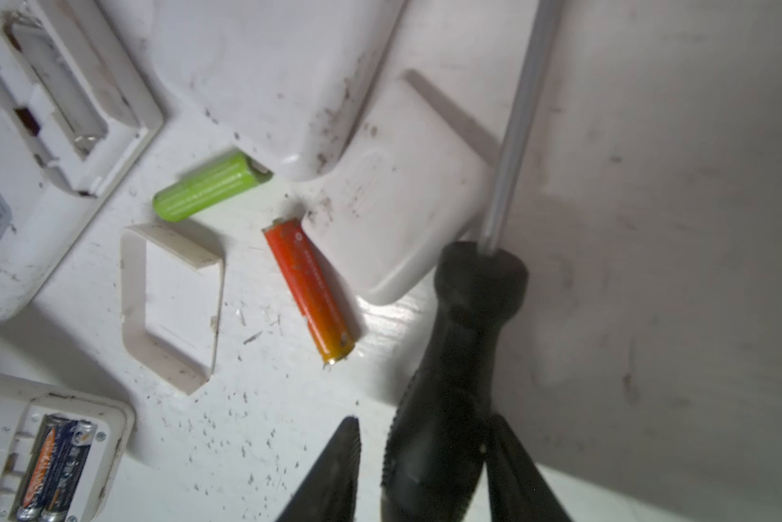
> Work out how far left or right the loose cover at column 177, row 305 is from the claw.
Left by 95 mm.
> Find the distance between the loose cover at column 177, row 305 and the camera.
124 mm.
> The loose cover at column 177, row 305: does the gripper go up or down in its camera picture to point straight at it?
Up.
